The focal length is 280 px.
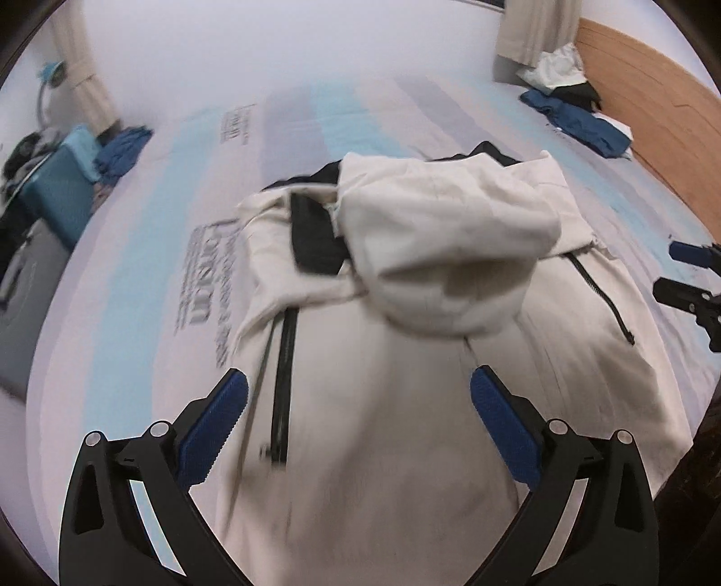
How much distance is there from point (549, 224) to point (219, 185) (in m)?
0.52

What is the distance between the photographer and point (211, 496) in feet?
0.51

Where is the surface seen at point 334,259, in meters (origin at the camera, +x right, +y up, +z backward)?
(-0.025, 0.037, -0.288)

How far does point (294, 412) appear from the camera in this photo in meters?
0.20

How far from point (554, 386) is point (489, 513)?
123 millimetres

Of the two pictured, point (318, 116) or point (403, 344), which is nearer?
point (403, 344)

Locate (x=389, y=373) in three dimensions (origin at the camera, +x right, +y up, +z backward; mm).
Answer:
(25, -63, -219)

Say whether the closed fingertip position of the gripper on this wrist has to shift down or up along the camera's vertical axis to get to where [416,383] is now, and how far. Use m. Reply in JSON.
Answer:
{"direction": "down", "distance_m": 0.036}

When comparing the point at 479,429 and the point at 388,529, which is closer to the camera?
the point at 388,529

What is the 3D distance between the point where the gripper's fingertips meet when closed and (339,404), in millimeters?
88

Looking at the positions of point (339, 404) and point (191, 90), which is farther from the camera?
point (191, 90)

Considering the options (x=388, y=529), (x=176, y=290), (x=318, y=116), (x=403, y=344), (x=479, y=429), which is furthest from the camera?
(x=318, y=116)

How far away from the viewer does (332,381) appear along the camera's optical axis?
8.45 inches

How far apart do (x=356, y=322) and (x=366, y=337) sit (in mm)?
18

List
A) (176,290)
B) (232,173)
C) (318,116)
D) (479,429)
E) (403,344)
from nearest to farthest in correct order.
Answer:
1. (479,429)
2. (403,344)
3. (176,290)
4. (232,173)
5. (318,116)

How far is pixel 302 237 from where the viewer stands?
0.29 m

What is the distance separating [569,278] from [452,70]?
3.462 feet

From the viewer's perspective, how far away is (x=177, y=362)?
235mm

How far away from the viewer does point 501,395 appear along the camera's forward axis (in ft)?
0.28

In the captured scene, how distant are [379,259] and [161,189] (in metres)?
0.56

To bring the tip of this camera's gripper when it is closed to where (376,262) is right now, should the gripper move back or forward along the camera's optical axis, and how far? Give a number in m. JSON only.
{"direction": "forward", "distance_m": 0.079}

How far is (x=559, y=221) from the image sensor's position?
0.19 metres

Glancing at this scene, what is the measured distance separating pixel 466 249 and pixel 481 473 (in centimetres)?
16.9

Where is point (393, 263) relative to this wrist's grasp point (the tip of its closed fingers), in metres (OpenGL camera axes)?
(0.025, 0.058, -0.071)

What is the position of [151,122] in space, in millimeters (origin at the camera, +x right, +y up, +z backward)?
(-761, 635, -653)

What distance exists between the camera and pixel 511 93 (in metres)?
0.77

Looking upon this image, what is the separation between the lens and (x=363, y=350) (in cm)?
22.9
